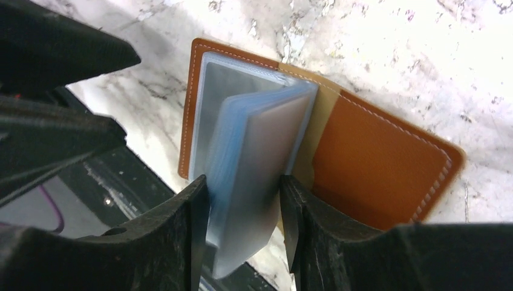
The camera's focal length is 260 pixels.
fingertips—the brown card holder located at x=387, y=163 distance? roughly 7.5 centimetres
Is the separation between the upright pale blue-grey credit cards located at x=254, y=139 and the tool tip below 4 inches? yes
